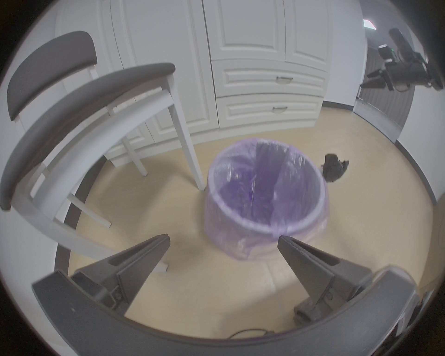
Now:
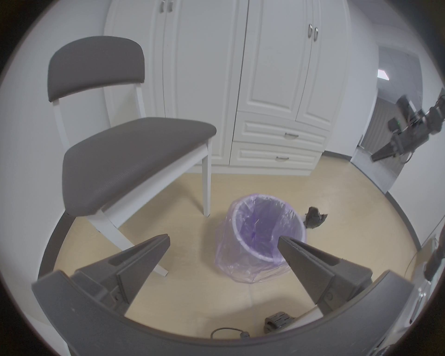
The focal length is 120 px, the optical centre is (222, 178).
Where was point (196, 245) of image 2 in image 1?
[195, 227]
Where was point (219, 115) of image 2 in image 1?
[192, 71]
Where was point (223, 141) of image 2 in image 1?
[205, 100]
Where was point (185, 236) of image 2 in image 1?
[181, 220]
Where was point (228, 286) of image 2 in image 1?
[243, 271]
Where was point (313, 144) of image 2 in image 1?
[312, 88]
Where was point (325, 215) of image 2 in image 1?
[347, 162]
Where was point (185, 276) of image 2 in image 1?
[189, 268]
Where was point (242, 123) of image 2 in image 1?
[221, 73]
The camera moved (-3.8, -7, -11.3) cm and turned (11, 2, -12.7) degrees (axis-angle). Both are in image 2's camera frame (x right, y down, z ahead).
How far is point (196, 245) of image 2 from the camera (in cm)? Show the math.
Match in image 1: (195, 227)
Lens distortion: too large to triangulate
Depth by eye ≈ 47.5 cm
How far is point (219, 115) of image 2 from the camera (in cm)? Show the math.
Match in image 1: (192, 71)
Lens distortion: too large to triangulate
Depth by eye ≈ 62.7 cm
